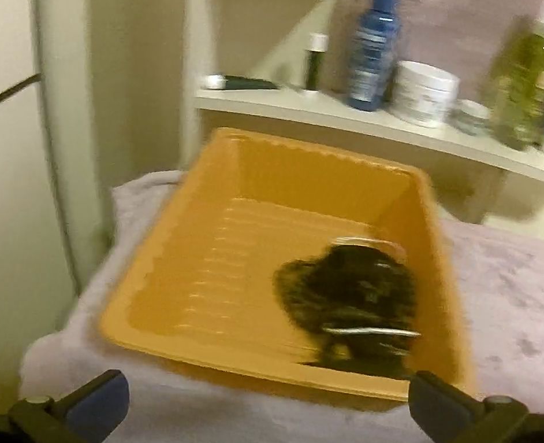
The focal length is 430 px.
Seen from the camera, of point (24,89) and point (393,360) the further one is point (24,89).
Seen from the camera, of point (306,292) and point (532,223) the further one is point (532,223).
Seen from the camera, of point (350,309) and point (499,81) the further one is point (499,81).
Point (511,83) sits 16.1in from the camera.
From point (393,360) to point (306,292) it is 3.4in.
The 3D distance between point (532,223) and point (24,89) comes to 25.9in.
